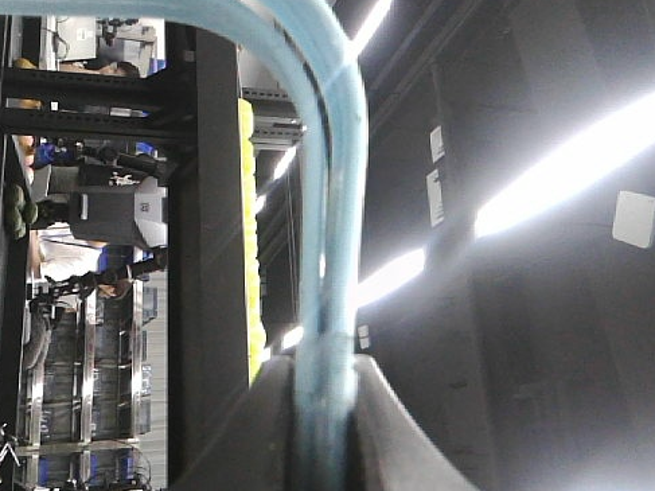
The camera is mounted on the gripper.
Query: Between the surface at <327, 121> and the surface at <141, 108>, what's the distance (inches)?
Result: Approximately 80.2 in
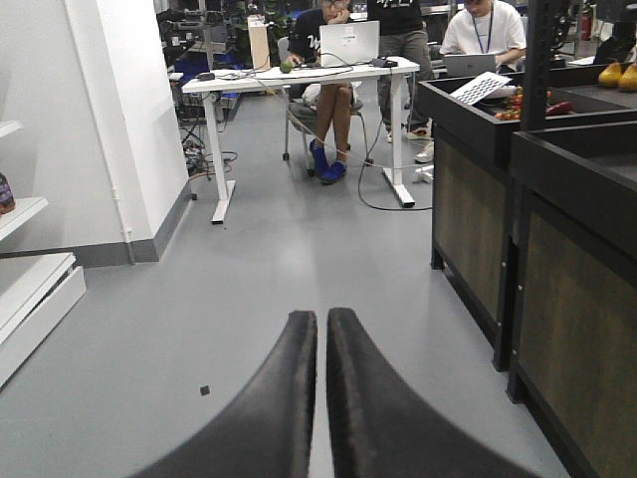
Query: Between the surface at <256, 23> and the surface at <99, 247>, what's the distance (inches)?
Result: Approximately 60.3 in
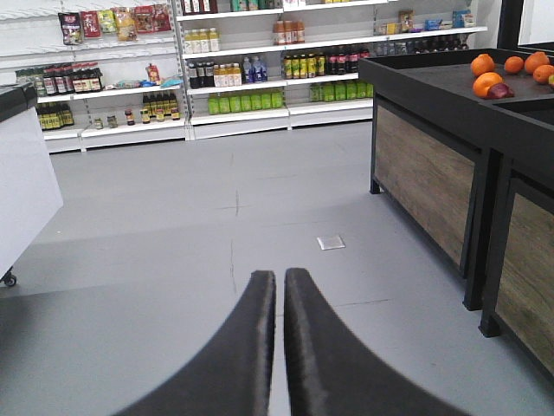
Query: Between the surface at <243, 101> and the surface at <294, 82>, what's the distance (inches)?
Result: Approximately 20.2 in
